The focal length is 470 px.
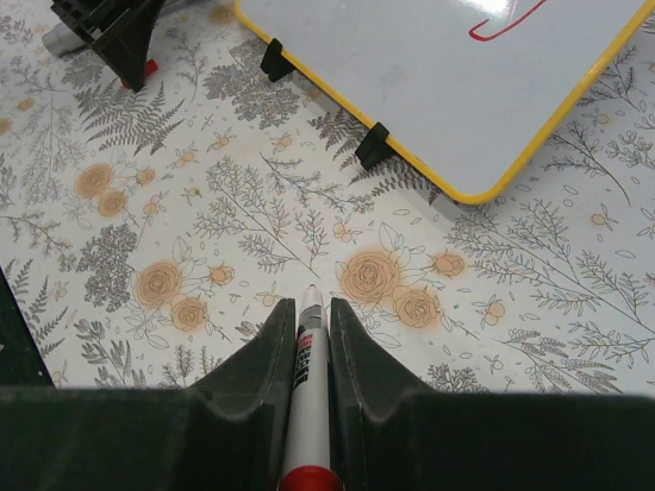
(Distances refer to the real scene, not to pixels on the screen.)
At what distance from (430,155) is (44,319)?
339mm

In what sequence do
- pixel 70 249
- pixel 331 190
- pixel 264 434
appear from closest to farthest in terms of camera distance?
pixel 264 434
pixel 331 190
pixel 70 249

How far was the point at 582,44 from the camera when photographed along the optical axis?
276 millimetres

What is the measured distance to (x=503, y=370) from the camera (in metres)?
0.293

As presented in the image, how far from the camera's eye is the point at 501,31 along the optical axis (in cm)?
30.6

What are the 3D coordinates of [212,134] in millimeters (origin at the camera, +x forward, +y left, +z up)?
(440, 108, 104)

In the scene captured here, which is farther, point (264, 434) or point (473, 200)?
point (473, 200)

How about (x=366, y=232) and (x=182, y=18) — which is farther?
(x=182, y=18)

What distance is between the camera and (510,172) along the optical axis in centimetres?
30.2

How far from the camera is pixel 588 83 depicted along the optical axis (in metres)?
0.276

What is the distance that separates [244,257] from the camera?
371 millimetres

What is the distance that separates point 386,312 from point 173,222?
0.201 m

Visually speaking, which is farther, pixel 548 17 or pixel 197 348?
pixel 197 348

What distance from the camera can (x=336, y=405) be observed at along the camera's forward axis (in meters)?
0.097

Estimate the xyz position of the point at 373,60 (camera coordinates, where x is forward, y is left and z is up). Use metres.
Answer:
(0.367, -0.036, 0.145)

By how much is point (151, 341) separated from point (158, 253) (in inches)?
3.00

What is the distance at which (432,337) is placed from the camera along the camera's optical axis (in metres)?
0.311

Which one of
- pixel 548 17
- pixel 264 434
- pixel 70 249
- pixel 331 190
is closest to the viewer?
pixel 264 434

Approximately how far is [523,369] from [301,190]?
0.696 feet

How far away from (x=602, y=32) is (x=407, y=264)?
0.183 m

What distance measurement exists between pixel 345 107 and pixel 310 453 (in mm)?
337

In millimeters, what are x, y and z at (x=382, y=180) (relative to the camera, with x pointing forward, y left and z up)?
(376, -44, 52)

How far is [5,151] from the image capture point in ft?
1.630
